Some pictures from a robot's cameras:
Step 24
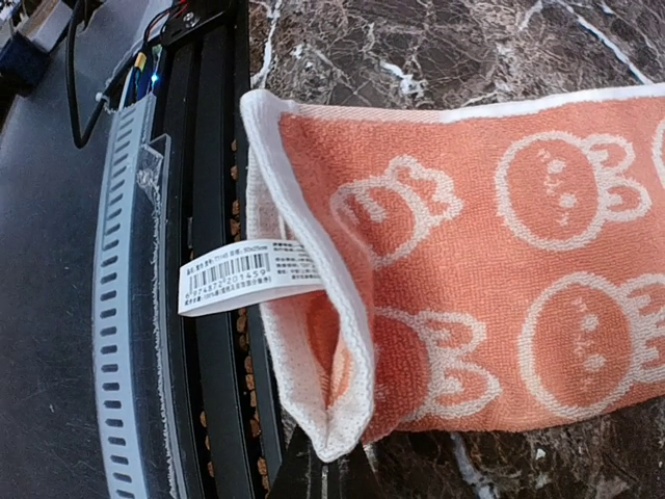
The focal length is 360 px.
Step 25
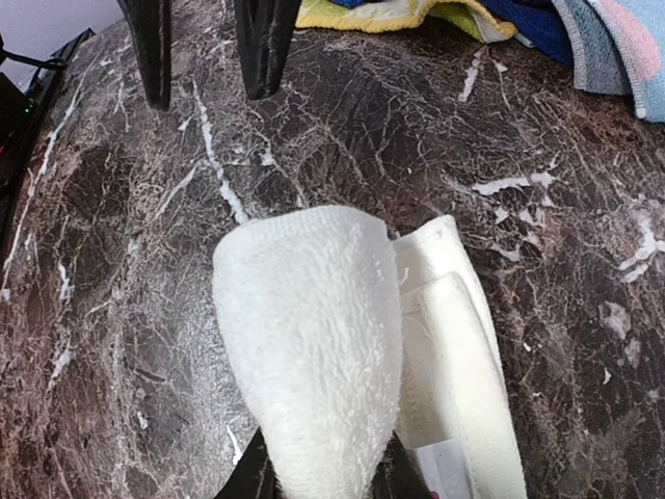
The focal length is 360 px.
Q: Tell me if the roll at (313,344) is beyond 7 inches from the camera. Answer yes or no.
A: No
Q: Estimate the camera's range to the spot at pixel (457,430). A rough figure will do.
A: It's about 3 inches away.
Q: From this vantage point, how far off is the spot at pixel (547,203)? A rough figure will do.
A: 5 inches, roughly.
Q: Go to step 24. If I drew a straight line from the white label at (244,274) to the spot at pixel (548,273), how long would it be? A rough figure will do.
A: Roughly 4 inches.
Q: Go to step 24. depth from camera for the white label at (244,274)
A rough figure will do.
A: Estimated at 4 inches.
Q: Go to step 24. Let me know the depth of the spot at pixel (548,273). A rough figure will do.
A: It's roughly 4 inches from the lens.
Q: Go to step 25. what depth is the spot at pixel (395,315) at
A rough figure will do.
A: 3 inches or so.
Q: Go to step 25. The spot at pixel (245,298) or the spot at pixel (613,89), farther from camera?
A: I'd go with the spot at pixel (613,89).
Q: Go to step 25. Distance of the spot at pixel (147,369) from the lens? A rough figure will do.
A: Roughly 5 inches from the viewpoint.
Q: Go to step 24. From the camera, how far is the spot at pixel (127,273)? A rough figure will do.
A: The spot at pixel (127,273) sits about 7 inches away.
